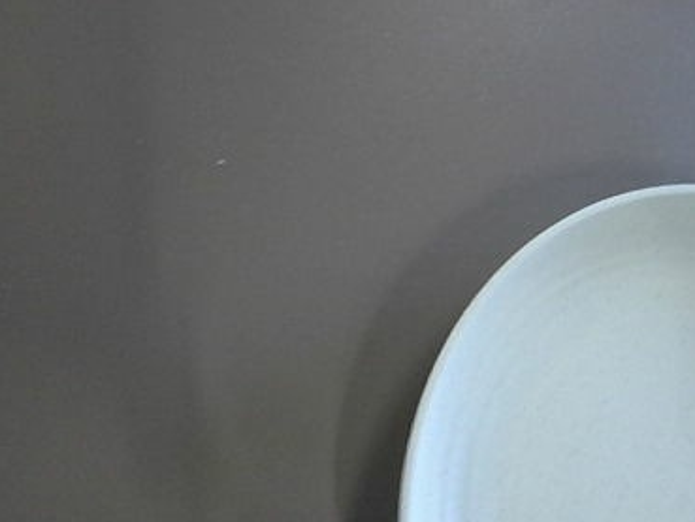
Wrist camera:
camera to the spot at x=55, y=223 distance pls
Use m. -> 0.269
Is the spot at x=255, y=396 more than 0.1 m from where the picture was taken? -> yes
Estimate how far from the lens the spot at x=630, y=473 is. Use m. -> 0.281
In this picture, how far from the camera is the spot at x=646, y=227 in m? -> 0.277
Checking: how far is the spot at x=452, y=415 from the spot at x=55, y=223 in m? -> 0.132
